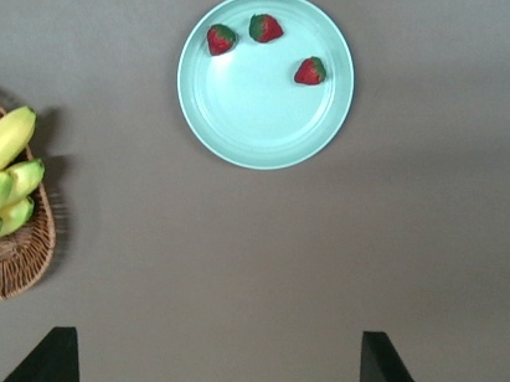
[INFO] the small red strawberry located at (220, 36) from gripper fingertips: 16.5 in
[INFO] the pale mint-green plate located at (264, 122) from fingertips, gripper axes: Right 1.0 in, up 3.6 in and forward 16.5 in
